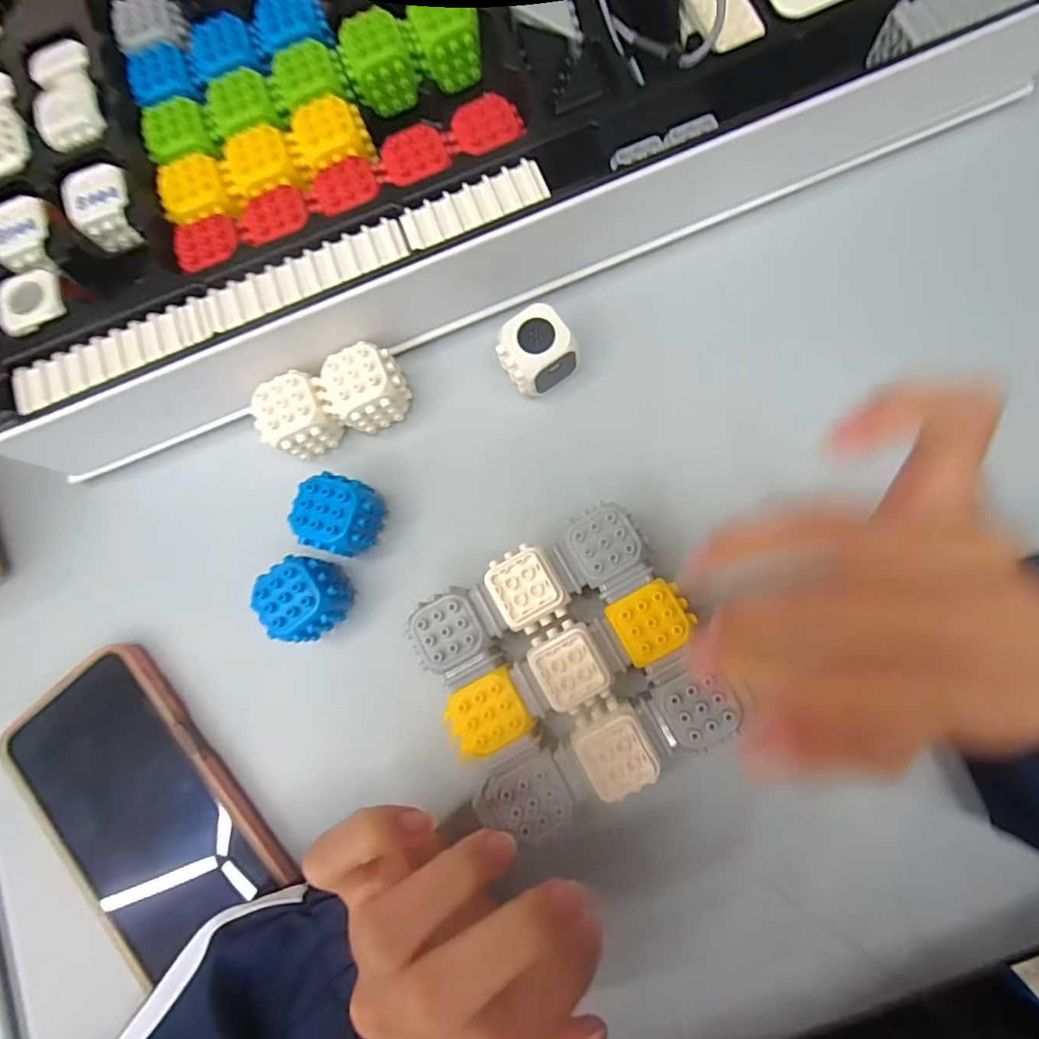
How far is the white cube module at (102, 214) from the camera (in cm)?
27.9
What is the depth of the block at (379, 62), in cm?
28.5
